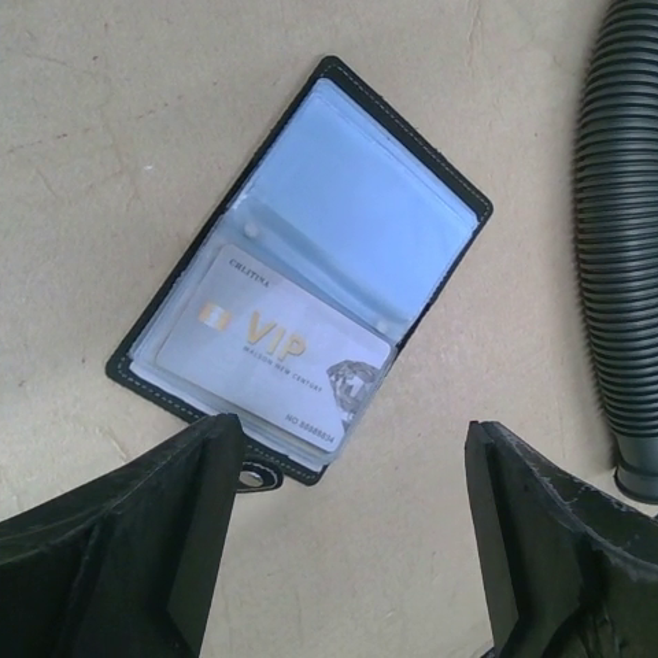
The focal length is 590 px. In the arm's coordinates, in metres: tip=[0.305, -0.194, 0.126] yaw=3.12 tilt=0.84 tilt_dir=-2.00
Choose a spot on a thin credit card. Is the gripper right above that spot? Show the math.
Thin credit card: pixel (263, 346)
Spot straight below the gripper: (261, 370)
Gap right in the image ≈ 0.001 m
Gap up in the image ≈ 0.010 m
Image right, in the arm's axes = (cos(yaw), sin(yaw)) = (cos(3.12), sin(3.12)) = (-1.000, 0.022)
Image up, in the arm's axes = (-sin(yaw), cos(yaw)) = (-0.022, -1.000)
Move = gap right * image right + gap up * image up = 0.001 * (-1.000, 0.022) + 0.010 * (-0.022, -1.000) = (-0.001, -0.010) m
New position = tip + move = (0.305, -0.194) + (-0.001, -0.010) = (0.304, -0.204) m
Distance to move = sqrt((-0.001)^2 + (-0.010)^2) = 0.010 m
Lined up (within 0.02 m)? 0.010 < 0.02, so yes
